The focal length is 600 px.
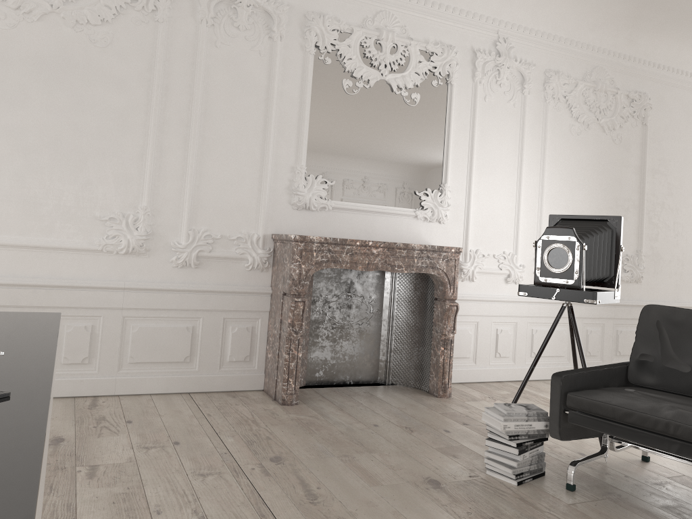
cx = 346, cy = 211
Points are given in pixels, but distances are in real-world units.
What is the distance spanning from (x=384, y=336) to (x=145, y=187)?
2404 millimetres

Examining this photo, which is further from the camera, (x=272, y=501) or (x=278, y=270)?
(x=278, y=270)

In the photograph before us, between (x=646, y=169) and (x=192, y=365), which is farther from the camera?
(x=646, y=169)

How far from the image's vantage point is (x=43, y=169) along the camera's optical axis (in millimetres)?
4126

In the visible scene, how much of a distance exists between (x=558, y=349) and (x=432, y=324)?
1.74 metres

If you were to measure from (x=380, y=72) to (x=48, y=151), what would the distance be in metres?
2.71

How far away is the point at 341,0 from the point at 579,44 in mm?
2688

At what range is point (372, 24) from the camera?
521 centimetres

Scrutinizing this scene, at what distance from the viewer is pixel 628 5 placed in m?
6.01

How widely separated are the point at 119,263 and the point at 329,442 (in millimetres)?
1977

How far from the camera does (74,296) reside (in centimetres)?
417

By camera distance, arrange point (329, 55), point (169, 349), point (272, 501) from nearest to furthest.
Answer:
point (272, 501), point (169, 349), point (329, 55)

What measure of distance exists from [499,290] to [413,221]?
45.8 inches

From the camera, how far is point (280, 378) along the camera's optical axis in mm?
4411

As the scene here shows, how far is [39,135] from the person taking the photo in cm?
412

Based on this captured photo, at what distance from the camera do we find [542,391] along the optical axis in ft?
17.7

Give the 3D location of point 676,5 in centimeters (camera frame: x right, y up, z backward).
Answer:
(331, 206, -598)

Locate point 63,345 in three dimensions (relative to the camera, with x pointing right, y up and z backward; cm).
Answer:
(-196, -93, -414)

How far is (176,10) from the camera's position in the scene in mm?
4522

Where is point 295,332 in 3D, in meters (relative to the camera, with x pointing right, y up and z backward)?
(-0.37, -0.89, -4.37)

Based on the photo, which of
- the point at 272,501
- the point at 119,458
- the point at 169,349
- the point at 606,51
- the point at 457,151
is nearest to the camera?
the point at 272,501

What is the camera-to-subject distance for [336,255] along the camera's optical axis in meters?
4.51

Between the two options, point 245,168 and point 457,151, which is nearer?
point 245,168
